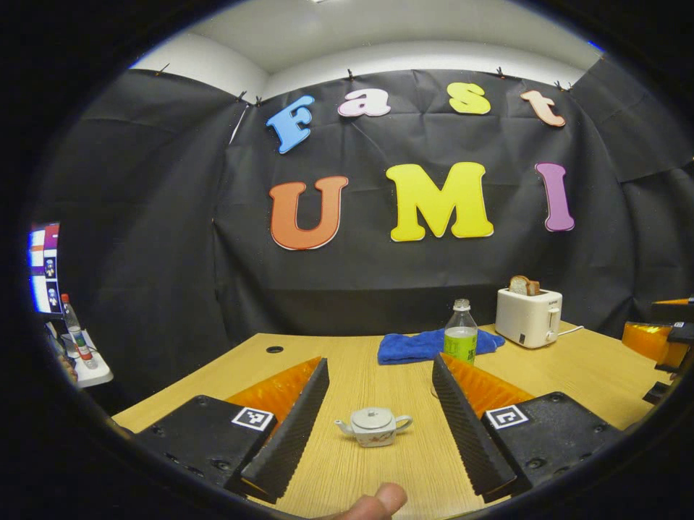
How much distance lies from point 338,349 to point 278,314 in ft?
0.977

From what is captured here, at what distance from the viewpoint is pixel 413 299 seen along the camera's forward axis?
2.297ft

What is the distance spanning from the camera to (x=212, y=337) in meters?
0.758

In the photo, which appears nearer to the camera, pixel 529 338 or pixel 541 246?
pixel 529 338

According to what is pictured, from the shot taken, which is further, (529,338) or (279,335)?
(279,335)

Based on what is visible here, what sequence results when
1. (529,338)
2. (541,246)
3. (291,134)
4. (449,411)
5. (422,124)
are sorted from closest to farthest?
(449,411)
(529,338)
(541,246)
(422,124)
(291,134)

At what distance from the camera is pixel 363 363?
52.0 cm

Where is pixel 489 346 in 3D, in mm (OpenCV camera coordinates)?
(352, 251, 464)

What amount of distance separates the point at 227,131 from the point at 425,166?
3.228ft

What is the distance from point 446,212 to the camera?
27.08 inches

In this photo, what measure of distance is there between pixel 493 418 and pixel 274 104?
1.421 m

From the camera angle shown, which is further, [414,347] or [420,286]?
[420,286]

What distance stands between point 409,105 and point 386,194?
0.513 m

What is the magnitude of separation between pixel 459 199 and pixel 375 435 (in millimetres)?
752

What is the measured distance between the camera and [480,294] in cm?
65.5

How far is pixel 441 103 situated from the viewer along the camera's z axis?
2.324 feet

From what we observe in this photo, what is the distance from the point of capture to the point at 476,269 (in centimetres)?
65.5

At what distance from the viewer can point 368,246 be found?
0.747 metres

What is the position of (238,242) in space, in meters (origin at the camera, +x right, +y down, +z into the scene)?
(-0.431, -0.078, 0.842)

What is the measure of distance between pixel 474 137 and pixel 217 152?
111.0 cm

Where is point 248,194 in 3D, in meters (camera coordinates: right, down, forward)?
(-0.415, -0.303, 0.868)

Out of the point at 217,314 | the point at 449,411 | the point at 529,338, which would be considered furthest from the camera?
the point at 217,314

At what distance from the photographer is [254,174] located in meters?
0.884
